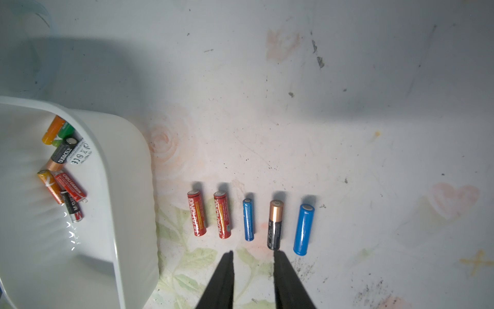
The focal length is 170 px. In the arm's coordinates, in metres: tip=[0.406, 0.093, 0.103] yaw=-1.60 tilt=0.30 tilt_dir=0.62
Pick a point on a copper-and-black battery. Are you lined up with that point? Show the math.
Copper-and-black battery: pixel (276, 205)
Going straight down, the gripper lands at: (264, 189)
Gap right in the image ≈ 0.014 m
Gap up in the image ≈ -0.011 m
Image right, in the arm's axes = (cos(yaw), sin(yaw)) = (cos(-1.60), sin(-1.60)) = (-0.029, -1.000)
Image up, in the arm's axes = (-sin(yaw), cos(yaw)) = (1.000, -0.029)
Move = gap right × image right + gap up × image up = 0.014 × (-0.029, -1.000) + (-0.011) × (1.000, -0.029) = (-0.011, -0.014) m
New position = tip + move = (0.406, 0.093) + (-0.011, -0.014) = (0.395, 0.079) m
Length of the move = √((-0.011)² + (-0.014)²) = 0.018 m
Lined up (within 0.02 m)? 0.018 < 0.02, so yes
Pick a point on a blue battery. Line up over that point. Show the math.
Blue battery: pixel (306, 215)
Going straight down, the gripper lands at: (264, 189)
Gap right in the image ≈ 0.043 m
Gap up in the image ≈ -0.017 m
Image right, in the arm's axes = (cos(yaw), sin(yaw)) = (cos(-1.60), sin(-1.60)) = (-0.029, -1.000)
Image up, in the arm's axes = (-sin(yaw), cos(yaw)) = (1.000, -0.029)
Move = gap right × image right + gap up × image up = 0.043 × (-0.029, -1.000) + (-0.017) × (1.000, -0.029) = (-0.018, -0.043) m
New position = tip + move = (0.406, 0.093) + (-0.018, -0.043) = (0.388, 0.050) m
Length of the move = √((-0.018)² + (-0.043)²) = 0.047 m
Lined up before moving (within 0.02 m)? 0.047 ≥ 0.02, so no
